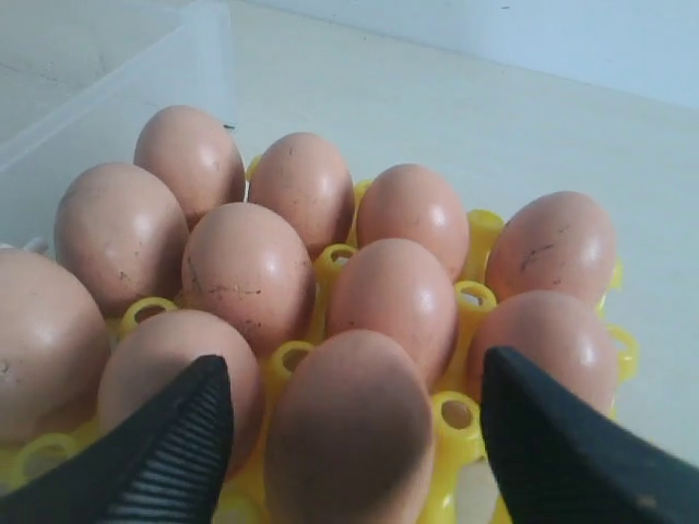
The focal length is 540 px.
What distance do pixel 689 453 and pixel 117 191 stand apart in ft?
0.754

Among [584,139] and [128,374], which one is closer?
[128,374]

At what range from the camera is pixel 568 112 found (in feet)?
1.295

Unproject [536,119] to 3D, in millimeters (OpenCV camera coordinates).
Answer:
(134, -86, 383)

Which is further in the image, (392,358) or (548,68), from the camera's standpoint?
(548,68)

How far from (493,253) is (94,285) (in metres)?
0.135

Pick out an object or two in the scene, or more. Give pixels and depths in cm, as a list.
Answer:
- egg (350, 448): 11.5 cm

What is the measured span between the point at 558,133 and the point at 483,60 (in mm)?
106

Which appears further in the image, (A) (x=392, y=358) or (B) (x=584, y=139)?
(B) (x=584, y=139)

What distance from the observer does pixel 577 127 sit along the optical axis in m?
0.381

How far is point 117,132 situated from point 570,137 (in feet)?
0.955

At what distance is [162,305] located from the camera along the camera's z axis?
16.5 centimetres

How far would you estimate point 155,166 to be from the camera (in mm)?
194

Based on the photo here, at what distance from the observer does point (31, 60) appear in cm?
32.7

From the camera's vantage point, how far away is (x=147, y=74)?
0.227 meters

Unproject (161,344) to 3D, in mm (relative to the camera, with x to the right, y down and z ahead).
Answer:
(-44, 25, 128)

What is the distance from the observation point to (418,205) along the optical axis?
181 mm

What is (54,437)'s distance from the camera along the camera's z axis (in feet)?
0.447
